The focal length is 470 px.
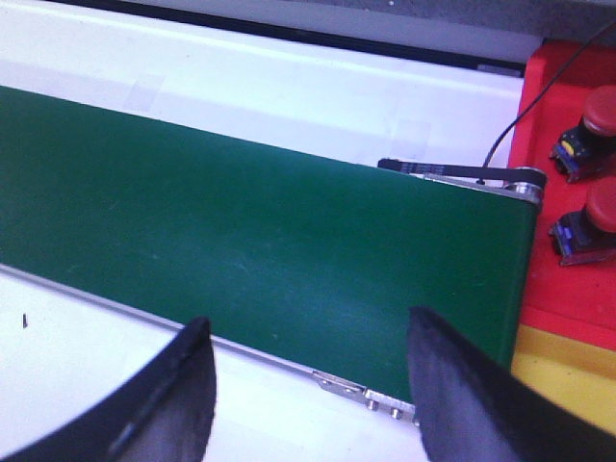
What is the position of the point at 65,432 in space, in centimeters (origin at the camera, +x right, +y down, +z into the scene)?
(-3.4, 3.1, 6.9)

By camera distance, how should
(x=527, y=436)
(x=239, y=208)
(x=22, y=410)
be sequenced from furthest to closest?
(x=22, y=410) > (x=239, y=208) > (x=527, y=436)

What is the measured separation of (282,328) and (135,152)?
18.7 cm

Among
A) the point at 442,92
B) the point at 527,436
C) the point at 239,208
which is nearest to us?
the point at 527,436

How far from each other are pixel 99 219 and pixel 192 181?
0.074m

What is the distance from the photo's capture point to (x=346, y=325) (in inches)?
11.88

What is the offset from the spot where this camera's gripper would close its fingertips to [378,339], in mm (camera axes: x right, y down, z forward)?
(43, 42, 179)

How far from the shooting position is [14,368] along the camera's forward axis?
1.267 ft

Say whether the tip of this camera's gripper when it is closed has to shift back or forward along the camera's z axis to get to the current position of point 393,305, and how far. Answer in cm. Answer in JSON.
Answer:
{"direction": "forward", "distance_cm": 18.7}

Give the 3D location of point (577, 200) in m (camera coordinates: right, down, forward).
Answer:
(0.222, -0.016, 0.388)

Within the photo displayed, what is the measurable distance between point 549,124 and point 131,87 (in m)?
0.407

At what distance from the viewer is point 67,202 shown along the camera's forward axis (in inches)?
14.39

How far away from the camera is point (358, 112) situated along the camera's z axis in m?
0.451

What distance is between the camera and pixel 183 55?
50.9cm

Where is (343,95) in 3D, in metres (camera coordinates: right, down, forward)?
(0.037, -0.121, 0.460)

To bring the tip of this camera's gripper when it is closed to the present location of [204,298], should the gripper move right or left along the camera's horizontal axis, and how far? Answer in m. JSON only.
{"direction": "left", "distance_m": 0.071}

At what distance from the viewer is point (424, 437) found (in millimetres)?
97

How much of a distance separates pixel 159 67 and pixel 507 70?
1.149 feet

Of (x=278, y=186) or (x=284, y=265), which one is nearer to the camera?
(x=284, y=265)

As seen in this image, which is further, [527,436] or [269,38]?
[269,38]

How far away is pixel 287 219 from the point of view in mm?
338

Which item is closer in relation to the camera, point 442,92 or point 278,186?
point 278,186

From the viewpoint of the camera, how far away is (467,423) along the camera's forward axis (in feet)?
0.240

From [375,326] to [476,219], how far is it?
0.100 m

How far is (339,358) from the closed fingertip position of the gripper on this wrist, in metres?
0.186

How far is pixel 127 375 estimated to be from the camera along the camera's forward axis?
1.228 feet

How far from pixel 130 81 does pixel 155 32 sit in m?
0.070
